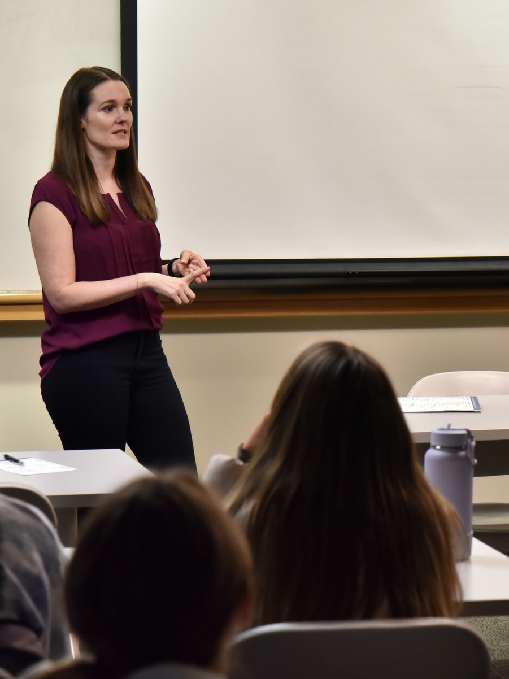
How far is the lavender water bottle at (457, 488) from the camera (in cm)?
341.8
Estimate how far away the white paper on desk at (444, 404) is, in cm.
568.7
